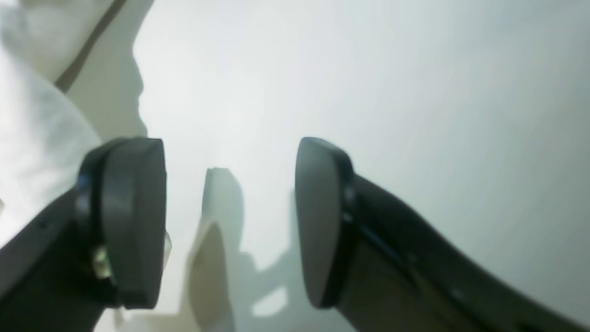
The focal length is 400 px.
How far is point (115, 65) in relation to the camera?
0.603 ft

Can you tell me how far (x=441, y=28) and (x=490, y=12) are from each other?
0.077ft

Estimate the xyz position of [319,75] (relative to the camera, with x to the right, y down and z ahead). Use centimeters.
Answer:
(1.1, -4.2, 19.3)

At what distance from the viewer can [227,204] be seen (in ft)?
0.63

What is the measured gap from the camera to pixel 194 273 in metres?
0.19

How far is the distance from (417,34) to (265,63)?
72mm

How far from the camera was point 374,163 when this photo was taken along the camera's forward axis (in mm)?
197

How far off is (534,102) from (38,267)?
0.704ft

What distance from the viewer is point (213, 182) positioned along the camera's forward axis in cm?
19.0

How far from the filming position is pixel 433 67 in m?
0.20

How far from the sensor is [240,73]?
0.623 ft

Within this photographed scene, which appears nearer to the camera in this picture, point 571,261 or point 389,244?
point 389,244

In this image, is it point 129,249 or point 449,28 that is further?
point 449,28

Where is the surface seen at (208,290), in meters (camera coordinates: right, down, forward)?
(-0.043, 0.062, 0.192)

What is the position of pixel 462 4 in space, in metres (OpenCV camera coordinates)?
(0.077, -0.075, 0.200)

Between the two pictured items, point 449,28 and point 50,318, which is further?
point 449,28

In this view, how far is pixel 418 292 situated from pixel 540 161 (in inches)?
6.65

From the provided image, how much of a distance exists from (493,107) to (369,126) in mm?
59

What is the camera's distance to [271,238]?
193mm

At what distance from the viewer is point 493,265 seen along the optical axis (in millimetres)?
202

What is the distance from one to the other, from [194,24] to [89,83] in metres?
0.06
